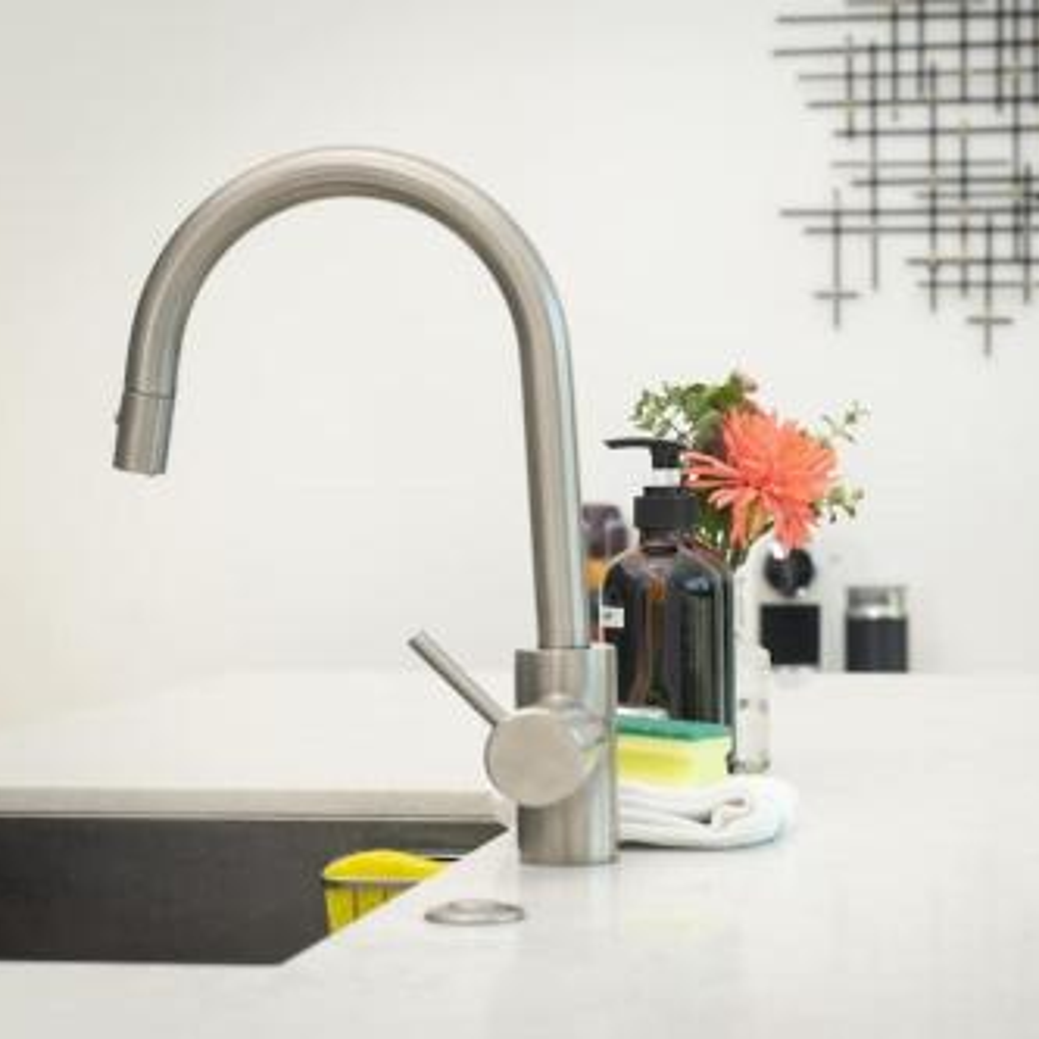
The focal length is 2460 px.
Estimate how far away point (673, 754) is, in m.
1.799
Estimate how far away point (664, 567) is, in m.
1.993
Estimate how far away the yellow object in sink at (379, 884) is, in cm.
185.5
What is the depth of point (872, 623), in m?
4.820
